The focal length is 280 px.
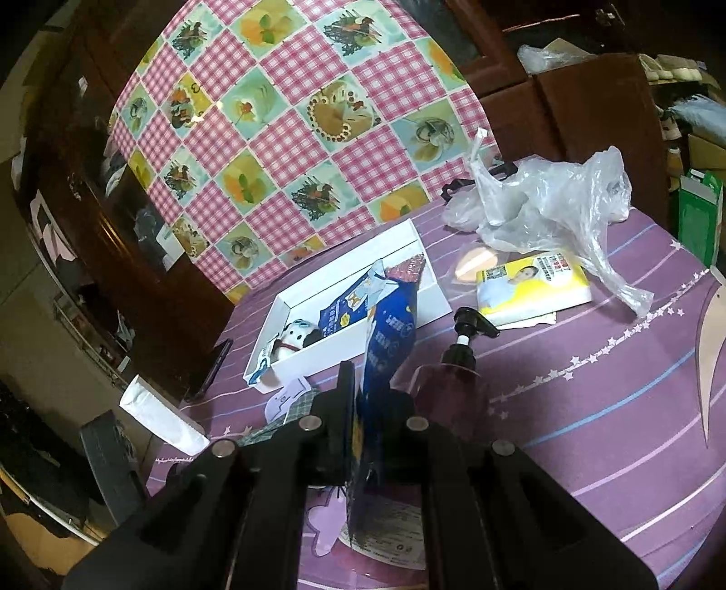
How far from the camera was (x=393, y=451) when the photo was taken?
0.071m

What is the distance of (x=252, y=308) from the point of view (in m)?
0.654

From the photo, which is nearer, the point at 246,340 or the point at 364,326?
the point at 364,326

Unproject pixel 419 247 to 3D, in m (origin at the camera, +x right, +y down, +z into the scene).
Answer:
(0.088, -0.077, 0.401)

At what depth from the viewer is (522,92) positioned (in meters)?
0.349

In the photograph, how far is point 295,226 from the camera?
1.923 feet

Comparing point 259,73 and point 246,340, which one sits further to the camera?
point 246,340

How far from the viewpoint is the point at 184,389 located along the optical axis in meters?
1.234

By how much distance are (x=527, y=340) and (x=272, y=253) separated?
57.9 cm

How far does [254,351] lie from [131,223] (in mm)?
752

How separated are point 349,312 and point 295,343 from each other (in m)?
0.078

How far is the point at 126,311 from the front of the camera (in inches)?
35.91

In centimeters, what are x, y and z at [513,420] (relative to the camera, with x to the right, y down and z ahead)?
(10.2, 8.1, 15.3)

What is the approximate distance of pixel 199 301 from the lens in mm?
782

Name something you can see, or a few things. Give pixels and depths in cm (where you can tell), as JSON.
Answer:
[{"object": "blue eye-mask packet", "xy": [385, 345]}, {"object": "white box", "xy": [435, 299], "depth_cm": 25.6}]

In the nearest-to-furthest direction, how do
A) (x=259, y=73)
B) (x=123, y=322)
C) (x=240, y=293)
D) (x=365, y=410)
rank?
(x=365, y=410) → (x=259, y=73) → (x=240, y=293) → (x=123, y=322)

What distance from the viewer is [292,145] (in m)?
0.463

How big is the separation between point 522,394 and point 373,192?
0.466m
